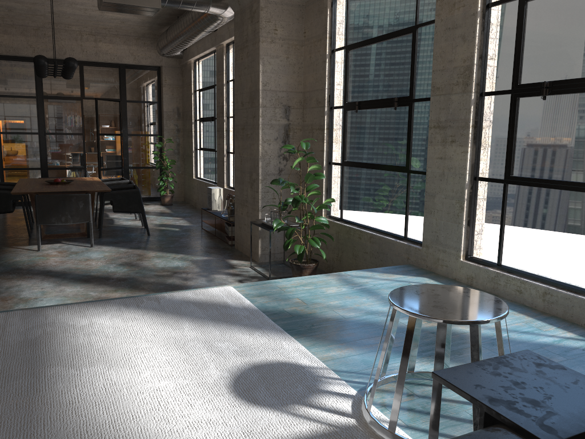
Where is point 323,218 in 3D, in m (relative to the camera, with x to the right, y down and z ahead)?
(0.32, -0.02, 5.34)

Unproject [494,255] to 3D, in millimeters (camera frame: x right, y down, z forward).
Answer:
(1492, 268, 3744)

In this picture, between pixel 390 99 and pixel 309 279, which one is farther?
pixel 390 99

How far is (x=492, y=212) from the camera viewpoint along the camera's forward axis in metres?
3.74

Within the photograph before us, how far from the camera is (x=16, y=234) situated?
789 centimetres

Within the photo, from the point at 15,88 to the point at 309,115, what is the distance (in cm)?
760

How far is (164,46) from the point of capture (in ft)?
32.6

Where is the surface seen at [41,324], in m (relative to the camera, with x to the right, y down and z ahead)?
(-1.46, 0.61, 2.94)

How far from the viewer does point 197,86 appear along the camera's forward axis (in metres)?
10.8

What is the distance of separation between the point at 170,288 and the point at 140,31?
793cm

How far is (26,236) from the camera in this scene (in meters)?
7.68

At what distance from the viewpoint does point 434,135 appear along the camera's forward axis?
415 centimetres

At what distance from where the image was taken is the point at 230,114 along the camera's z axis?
8969 millimetres

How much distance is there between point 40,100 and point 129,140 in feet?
6.47

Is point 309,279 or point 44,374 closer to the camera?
point 44,374

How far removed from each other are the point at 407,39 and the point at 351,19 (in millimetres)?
1024

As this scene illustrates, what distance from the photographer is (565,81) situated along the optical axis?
3.15 m

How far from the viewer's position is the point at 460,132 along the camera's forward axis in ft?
12.7

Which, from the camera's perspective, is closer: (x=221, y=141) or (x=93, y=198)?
(x=93, y=198)

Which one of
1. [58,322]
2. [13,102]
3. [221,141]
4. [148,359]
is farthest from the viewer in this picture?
[13,102]

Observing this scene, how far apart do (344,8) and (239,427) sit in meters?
4.69

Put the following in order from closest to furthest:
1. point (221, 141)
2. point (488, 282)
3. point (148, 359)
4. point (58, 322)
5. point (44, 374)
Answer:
point (44, 374)
point (148, 359)
point (58, 322)
point (488, 282)
point (221, 141)

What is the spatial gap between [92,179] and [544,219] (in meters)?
7.82
